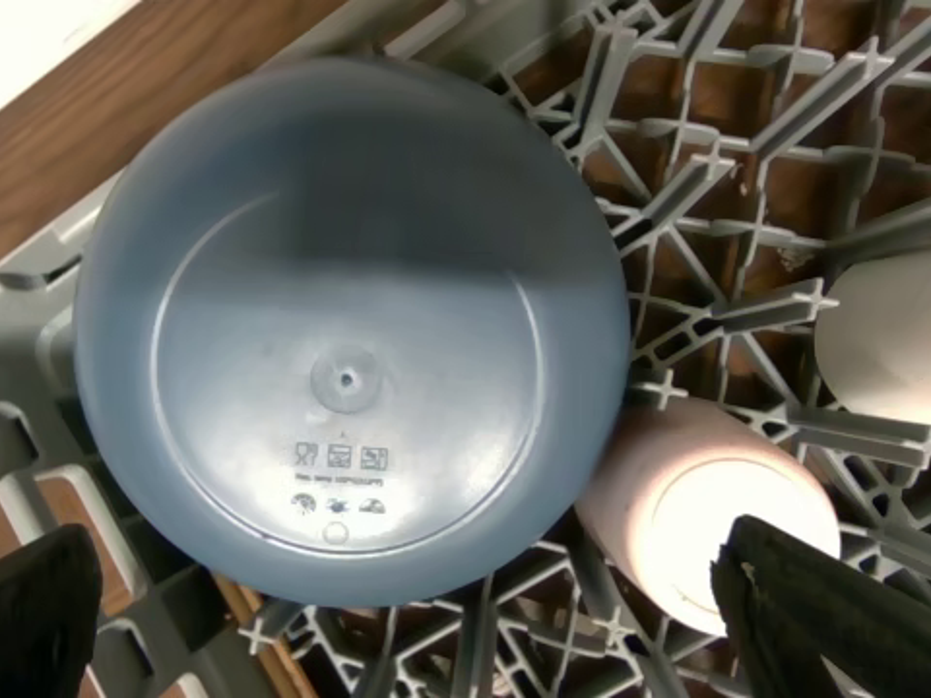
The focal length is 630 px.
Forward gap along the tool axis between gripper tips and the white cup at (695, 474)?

~7.6 cm.

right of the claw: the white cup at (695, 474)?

Yes.

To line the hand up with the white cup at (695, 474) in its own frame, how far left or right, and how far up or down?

Right: 8.4 cm, down: 3.6 cm.

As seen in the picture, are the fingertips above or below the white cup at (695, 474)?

Below.

